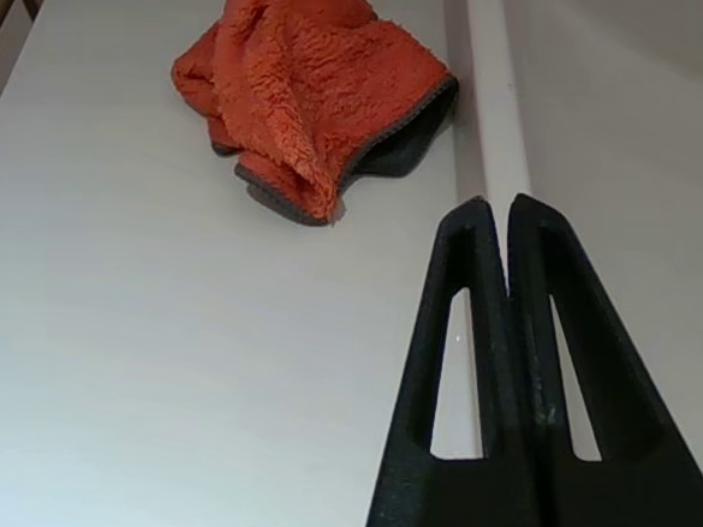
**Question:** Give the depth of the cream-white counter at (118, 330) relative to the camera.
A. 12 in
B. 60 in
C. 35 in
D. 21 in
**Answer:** A

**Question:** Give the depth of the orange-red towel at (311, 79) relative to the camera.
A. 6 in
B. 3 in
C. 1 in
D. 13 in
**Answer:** D

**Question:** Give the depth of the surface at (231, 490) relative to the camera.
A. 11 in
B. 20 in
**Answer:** A

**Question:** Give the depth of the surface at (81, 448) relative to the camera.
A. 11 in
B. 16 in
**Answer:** A

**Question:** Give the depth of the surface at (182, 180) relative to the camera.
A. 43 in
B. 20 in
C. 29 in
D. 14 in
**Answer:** D

